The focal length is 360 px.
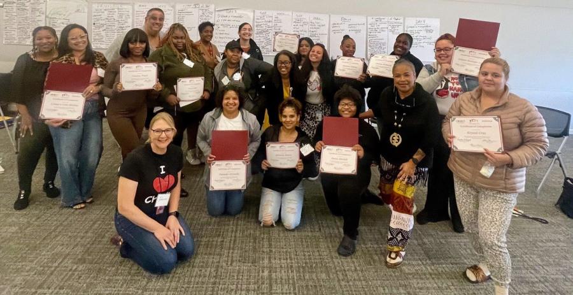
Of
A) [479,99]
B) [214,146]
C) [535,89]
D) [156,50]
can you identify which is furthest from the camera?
[535,89]

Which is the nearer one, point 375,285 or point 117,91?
point 375,285

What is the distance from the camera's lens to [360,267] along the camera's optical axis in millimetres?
2516

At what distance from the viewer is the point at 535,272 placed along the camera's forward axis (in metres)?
2.53

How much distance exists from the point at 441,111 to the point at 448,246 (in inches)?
42.9

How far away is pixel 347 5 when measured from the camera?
19.7 feet

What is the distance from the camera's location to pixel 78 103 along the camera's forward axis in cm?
296

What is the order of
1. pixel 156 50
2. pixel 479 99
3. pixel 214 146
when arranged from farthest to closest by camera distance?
pixel 156 50 > pixel 214 146 > pixel 479 99

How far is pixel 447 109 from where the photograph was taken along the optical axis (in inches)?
116

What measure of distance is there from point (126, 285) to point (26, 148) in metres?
1.80

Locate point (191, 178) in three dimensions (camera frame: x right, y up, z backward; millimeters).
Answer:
(-1092, -351, -4078)

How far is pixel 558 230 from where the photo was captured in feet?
10.4

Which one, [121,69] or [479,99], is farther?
[121,69]

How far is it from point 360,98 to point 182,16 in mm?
4079

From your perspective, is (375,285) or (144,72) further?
(144,72)

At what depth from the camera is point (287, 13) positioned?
233 inches

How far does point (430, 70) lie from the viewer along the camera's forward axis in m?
3.00

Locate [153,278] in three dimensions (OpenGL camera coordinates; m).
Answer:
(-0.87, -0.85, -2.32)

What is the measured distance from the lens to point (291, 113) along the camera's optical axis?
3.01m

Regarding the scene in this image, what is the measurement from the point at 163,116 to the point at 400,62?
5.43ft

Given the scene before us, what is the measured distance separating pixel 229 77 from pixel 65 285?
2.32 metres

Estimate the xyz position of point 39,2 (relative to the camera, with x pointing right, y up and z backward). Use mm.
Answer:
(-3936, 2310, -5656)

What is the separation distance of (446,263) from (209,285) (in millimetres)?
1690
